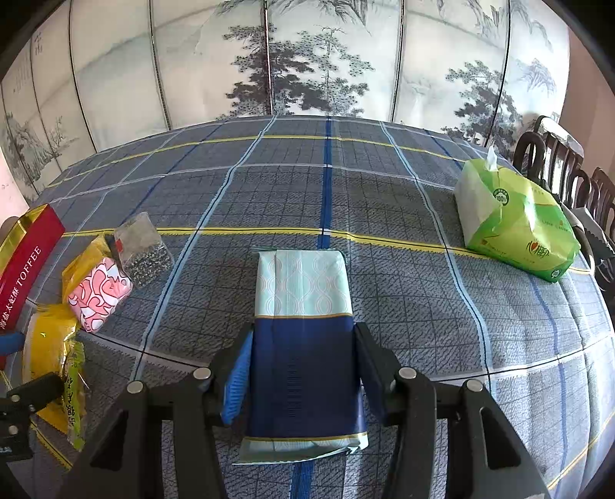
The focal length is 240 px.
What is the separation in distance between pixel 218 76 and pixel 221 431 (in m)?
1.01

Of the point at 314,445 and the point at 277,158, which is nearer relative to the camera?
the point at 314,445

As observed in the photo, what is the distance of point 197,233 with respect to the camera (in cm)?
17.9

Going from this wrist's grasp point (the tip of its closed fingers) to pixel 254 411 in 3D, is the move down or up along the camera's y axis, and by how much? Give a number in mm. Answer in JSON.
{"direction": "down", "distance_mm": 25}

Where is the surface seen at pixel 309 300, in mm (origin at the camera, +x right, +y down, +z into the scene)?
(4, 18, 119)

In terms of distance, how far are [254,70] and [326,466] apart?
98.1 cm

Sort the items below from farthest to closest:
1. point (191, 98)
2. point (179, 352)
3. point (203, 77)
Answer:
point (191, 98)
point (203, 77)
point (179, 352)

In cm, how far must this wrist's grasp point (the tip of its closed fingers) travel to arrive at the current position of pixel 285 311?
2.2

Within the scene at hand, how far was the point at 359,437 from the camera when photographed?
2.97 inches

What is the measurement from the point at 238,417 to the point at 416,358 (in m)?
0.10

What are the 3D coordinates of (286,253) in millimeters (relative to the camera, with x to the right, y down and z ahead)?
(-10, -7, 139)

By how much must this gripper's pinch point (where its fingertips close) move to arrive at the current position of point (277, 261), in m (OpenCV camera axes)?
(-0.016, -0.039, 0.005)

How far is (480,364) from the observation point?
0.340ft

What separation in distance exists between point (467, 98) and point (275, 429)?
116.8cm

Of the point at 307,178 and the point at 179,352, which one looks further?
the point at 307,178

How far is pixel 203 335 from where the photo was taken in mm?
124

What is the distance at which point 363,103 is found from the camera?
0.74 m

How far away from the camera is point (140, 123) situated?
2.451ft

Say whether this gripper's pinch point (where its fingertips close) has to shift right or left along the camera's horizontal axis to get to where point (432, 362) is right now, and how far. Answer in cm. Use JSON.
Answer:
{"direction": "right", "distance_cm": 7.1}

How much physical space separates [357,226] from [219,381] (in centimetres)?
15.0

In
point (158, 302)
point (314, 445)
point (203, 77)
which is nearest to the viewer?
point (314, 445)

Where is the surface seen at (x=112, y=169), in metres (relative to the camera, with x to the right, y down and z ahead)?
(-0.358, -0.181, 0.309)

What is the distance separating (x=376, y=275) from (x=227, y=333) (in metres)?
0.10

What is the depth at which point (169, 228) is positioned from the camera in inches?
7.26

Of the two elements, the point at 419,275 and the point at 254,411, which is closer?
the point at 254,411

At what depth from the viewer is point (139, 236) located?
0.14m

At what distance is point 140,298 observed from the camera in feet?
0.45
